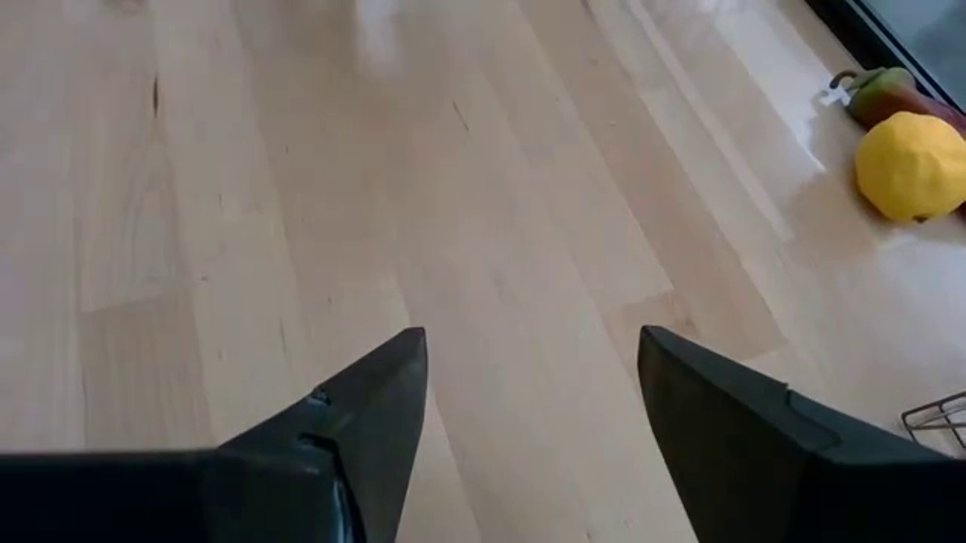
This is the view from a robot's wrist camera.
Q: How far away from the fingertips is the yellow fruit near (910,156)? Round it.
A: Around 12 in.
